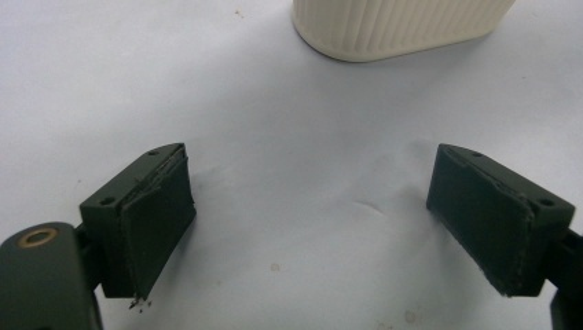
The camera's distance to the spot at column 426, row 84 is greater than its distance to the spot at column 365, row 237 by 25 millimetres.
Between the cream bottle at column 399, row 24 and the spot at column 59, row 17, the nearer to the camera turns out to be the cream bottle at column 399, row 24.
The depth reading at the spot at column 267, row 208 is 103 millimetres.
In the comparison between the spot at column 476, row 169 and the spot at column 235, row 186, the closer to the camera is the spot at column 476, row 169.
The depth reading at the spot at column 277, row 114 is 117 millimetres.
